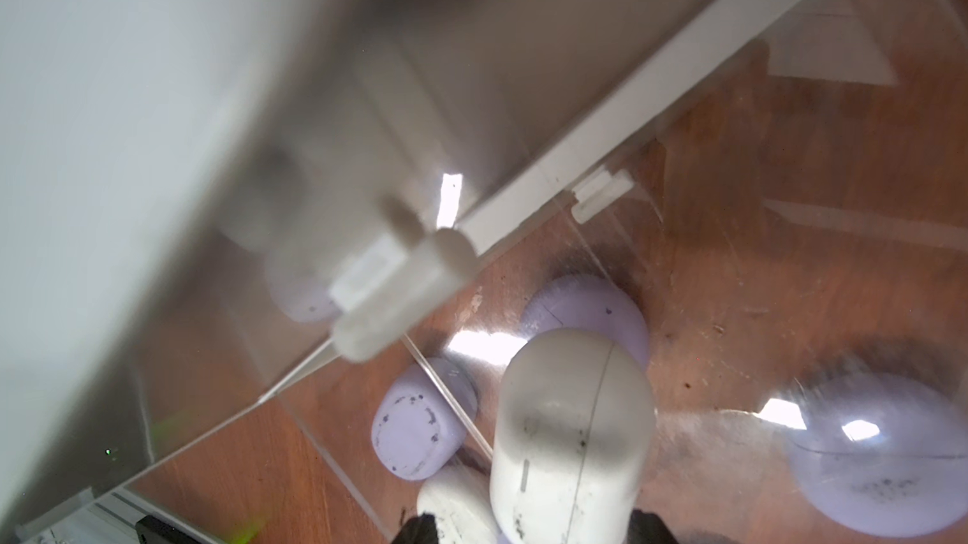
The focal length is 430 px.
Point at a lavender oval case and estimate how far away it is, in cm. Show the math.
Location: (886, 455)
Opposite edges: (845, 526), (931, 389)
Size in pixels = √((931 - 845)² + (526 - 389)²) = 162 px
Actual size ≈ 4.8 cm
Distance = focal length × actual size / size in pixels = 430 × 4.8 / 162 = 12.7 cm
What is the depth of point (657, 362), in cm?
16.5
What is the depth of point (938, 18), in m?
0.11
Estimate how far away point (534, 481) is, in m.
0.11
